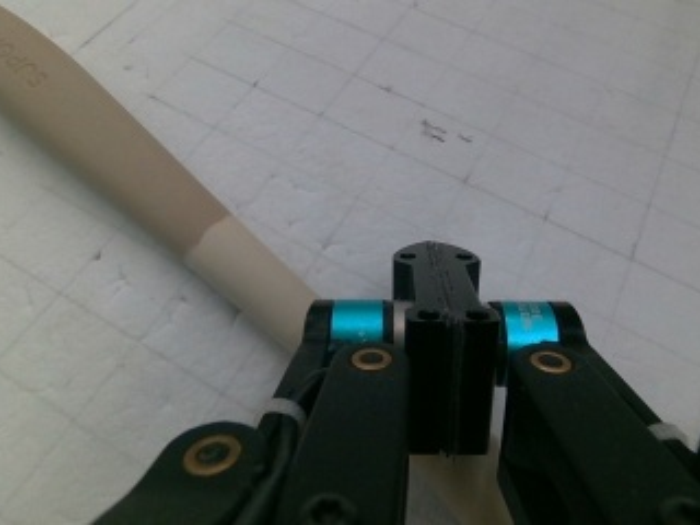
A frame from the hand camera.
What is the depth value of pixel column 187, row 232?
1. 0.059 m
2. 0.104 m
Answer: 2
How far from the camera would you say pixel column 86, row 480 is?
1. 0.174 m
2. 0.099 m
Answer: 2
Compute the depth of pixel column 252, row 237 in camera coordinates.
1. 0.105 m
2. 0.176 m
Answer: 1
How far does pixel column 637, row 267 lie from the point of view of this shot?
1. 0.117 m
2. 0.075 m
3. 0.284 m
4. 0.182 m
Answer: 1
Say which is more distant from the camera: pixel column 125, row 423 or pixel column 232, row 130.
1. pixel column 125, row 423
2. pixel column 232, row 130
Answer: 2
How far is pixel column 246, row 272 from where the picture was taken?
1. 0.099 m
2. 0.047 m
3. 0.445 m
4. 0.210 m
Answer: 1
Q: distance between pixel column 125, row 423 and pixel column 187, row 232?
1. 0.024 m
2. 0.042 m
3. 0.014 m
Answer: 2
